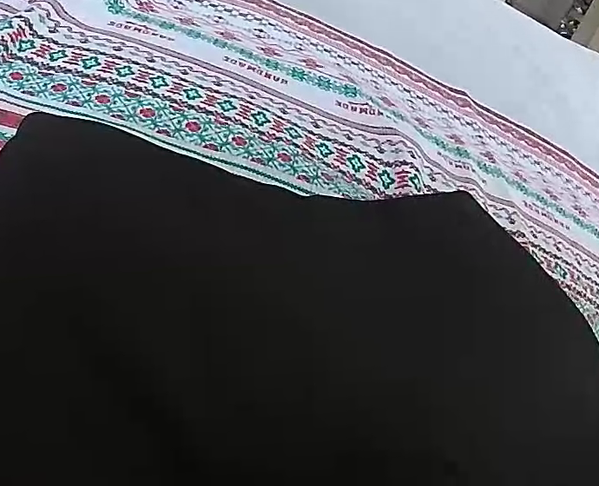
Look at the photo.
Q: Estimate the camera's range to point (303, 29). (Unit: centimetres) Reply in plain English.
A: Estimated at 47.1 cm.
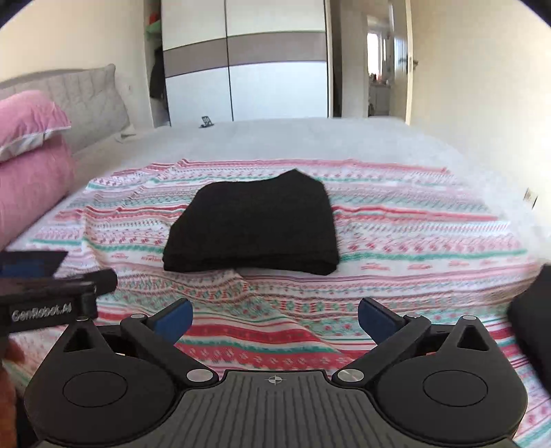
Q: Estimate the camera's range to point (117, 127). (Unit: centimetres) Reply in plain English.
A: Estimated at 144.8 cm.
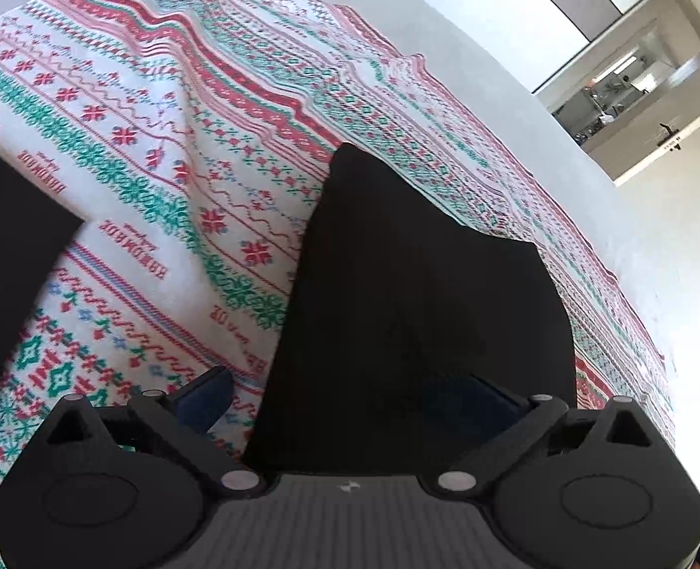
Q: Estimate the camera's range to point (395, 52). (Unit: centimetres) Reply in plain English.
A: Estimated at 42.4 cm.
